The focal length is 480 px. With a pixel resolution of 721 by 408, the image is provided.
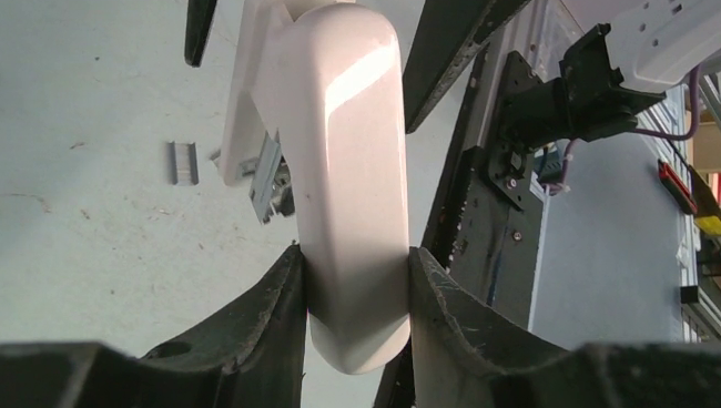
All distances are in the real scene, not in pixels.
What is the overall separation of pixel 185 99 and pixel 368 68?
0.708 ft

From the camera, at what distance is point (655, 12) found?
1.228 ft

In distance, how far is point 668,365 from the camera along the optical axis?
0.107 ft

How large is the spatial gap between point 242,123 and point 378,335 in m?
0.084

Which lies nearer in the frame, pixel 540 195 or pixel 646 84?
pixel 646 84

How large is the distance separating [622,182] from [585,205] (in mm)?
148

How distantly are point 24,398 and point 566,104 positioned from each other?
0.499 m

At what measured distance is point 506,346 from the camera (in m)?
0.072

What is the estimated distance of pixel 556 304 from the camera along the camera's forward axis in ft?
1.662

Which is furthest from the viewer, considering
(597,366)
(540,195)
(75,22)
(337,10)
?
(540,195)

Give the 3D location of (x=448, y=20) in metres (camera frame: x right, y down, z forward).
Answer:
(0.029, -0.060, 0.155)

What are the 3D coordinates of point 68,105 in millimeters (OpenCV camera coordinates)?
(-155, -52, 251)

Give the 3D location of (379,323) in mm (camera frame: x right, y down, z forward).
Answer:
(6, 34, 136)

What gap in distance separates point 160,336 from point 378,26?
0.213 meters

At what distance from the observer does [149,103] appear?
279 millimetres

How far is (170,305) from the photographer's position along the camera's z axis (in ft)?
0.857

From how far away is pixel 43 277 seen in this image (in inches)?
8.94

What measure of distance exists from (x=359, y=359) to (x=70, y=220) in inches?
7.15

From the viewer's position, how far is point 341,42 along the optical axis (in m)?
0.107

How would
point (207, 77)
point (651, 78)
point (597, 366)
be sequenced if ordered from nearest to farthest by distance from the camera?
point (597, 366)
point (207, 77)
point (651, 78)

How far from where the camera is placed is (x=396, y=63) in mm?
116

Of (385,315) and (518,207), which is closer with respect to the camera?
(385,315)

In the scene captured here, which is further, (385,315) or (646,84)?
(646,84)
